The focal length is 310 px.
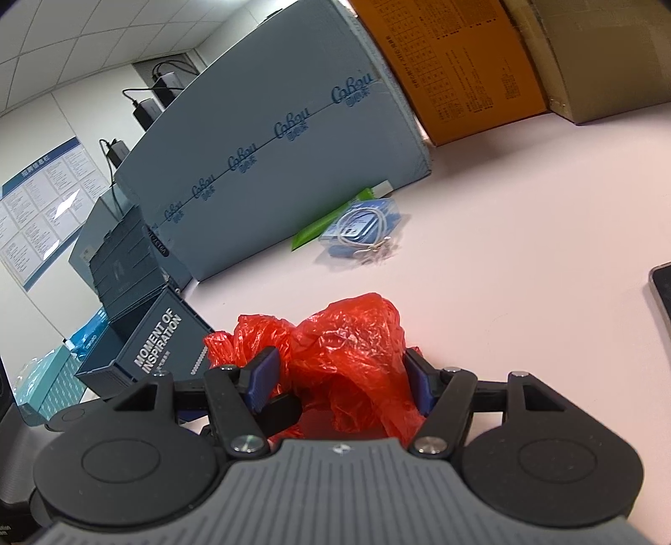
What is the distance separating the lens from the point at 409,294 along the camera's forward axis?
0.746 ft

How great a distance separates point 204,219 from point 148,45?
3542 millimetres

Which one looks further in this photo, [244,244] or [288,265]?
[244,244]

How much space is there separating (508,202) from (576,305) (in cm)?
13.3

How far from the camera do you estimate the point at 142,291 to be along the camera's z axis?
309 mm

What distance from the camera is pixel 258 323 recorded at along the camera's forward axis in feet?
0.499

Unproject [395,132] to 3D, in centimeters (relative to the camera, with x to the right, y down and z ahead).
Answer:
(6.6, -17.2, 33.6)

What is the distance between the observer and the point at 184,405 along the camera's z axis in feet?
0.273

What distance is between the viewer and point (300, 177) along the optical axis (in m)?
0.391

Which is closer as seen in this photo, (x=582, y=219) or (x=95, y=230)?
(x=582, y=219)

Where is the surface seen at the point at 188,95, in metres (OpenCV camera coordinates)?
(-0.203, -0.246, 0.331)

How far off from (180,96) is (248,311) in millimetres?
309

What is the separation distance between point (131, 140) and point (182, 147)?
2798mm

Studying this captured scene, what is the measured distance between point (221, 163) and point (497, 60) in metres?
0.416

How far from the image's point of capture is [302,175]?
388 mm

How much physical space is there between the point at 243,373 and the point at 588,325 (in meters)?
0.167

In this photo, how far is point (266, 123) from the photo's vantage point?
349 mm

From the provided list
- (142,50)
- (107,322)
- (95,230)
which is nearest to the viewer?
(95,230)

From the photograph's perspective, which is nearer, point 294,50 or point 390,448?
point 390,448

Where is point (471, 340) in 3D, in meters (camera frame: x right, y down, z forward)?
(0.077, 0.036, 0.168)

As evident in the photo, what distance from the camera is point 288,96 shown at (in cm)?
32.4

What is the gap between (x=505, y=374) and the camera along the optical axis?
14.0 cm

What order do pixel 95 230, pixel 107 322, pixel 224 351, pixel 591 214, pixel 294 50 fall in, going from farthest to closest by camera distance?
pixel 107 322
pixel 95 230
pixel 294 50
pixel 591 214
pixel 224 351
